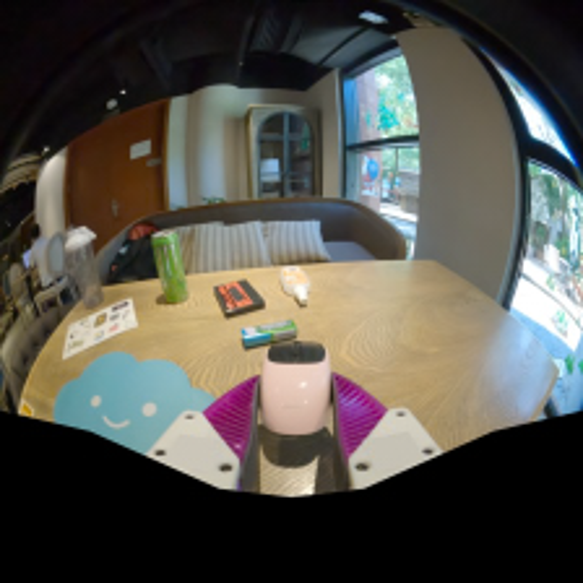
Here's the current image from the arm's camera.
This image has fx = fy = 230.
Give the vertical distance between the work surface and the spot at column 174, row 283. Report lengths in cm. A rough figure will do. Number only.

5

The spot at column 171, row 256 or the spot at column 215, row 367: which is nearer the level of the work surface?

spot at column 215, row 367

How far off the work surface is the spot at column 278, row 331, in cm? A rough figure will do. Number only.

2

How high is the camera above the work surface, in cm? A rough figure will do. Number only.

23

